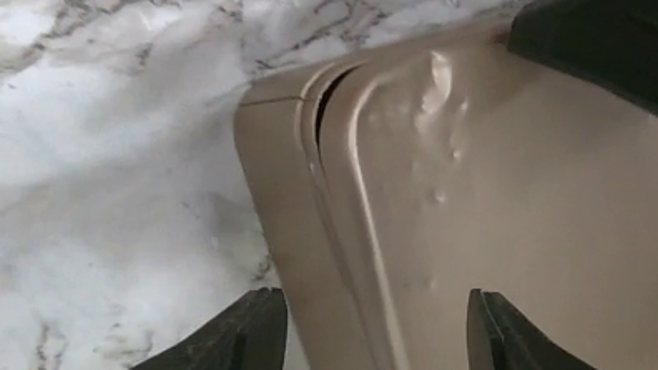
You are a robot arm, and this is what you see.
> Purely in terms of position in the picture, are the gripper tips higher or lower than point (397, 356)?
Higher
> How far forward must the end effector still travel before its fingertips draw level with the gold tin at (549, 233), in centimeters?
Around 6.4cm
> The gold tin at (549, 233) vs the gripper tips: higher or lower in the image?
Higher
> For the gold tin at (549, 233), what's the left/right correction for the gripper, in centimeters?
5.8cm right
